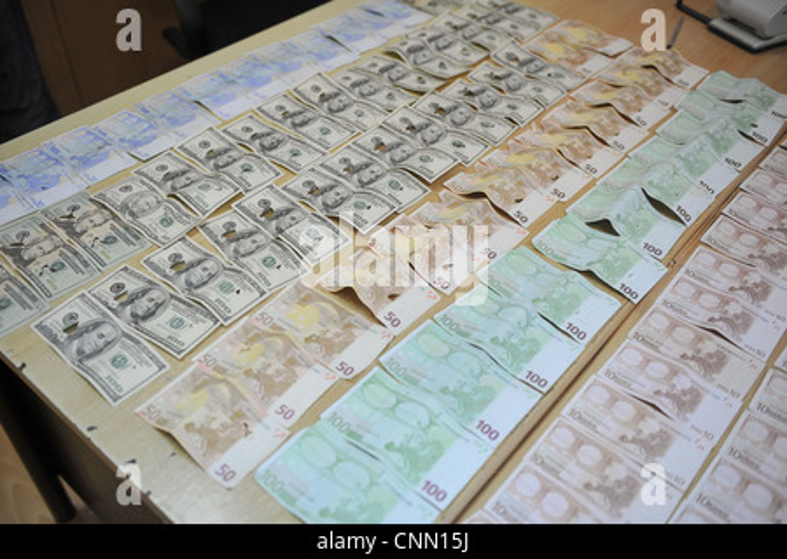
What depth would a depth sensor at the camera report for the spot at pixel column 147, row 180 (m)? Answer in a sentence.
It's 1.009 m away.
What's farther from the viewpoint: the spot at pixel column 522, row 481 or the green banknote at pixel column 600, row 255? Answer in a sentence.
The more distant is the green banknote at pixel column 600, row 255.
So how far away from us is the spot at pixel column 139, row 287 in this picture (m)? Tell me briefly.
0.898 m or so.
How far back from the lens is the spot at pixel column 424, row 315 (m)? Tell me briefly.
Around 0.899 m.
Please estimate how far the green banknote at pixel column 600, row 255 lies from the spot at pixel column 139, row 287. [m] Answer in a sentence.
It comes to 0.494 m.
